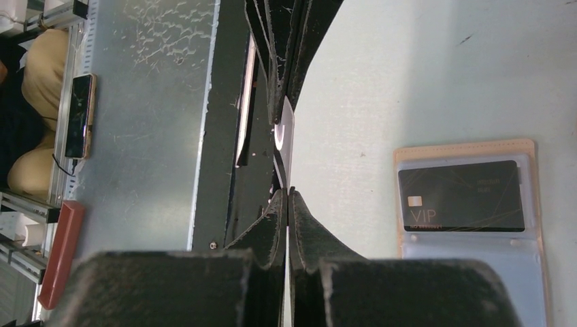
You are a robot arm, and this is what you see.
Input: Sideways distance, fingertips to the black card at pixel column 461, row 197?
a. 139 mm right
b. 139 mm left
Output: a
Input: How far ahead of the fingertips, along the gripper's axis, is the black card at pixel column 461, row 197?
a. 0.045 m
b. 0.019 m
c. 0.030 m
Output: a
